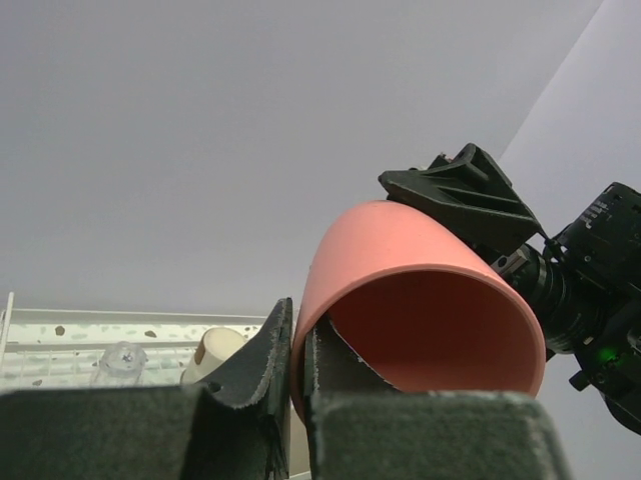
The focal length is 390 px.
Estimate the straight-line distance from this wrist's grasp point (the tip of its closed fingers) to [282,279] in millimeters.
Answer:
657

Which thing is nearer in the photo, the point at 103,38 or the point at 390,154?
the point at 103,38

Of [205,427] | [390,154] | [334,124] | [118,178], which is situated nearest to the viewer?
[205,427]

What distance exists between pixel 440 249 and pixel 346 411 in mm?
91

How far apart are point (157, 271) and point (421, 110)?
555 mm

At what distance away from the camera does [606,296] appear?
0.262m

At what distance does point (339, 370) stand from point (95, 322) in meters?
0.660

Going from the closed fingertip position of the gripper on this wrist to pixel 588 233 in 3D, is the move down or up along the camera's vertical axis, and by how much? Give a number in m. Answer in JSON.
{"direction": "up", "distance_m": 0.031}

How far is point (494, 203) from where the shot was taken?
206mm

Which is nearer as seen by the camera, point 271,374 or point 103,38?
point 271,374

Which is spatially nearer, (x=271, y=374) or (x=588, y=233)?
(x=271, y=374)

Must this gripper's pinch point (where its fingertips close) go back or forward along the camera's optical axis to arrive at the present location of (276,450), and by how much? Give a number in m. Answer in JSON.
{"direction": "back", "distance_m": 0.087}

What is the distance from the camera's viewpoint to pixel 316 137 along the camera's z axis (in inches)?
25.91

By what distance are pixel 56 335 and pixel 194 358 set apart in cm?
22.7

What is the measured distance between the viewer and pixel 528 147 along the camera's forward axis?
87.0 cm

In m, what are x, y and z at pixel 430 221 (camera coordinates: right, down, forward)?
(0.040, -0.009, 0.153)

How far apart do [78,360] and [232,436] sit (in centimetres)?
62.4

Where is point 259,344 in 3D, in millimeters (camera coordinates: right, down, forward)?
(-17, 26, 100)

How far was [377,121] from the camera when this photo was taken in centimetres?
69.8

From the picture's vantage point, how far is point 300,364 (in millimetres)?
88

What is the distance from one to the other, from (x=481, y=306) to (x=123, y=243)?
585mm

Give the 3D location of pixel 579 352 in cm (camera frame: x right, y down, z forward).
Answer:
(17.6, 7.6, 26.9)

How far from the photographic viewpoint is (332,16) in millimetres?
562

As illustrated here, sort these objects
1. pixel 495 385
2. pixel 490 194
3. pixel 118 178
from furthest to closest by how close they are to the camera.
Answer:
pixel 118 178
pixel 490 194
pixel 495 385

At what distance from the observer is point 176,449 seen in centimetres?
3.0

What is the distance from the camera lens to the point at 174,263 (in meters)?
0.660

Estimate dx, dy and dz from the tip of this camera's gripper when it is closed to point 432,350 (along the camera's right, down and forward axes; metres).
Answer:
(0.053, 0.022, 0.018)
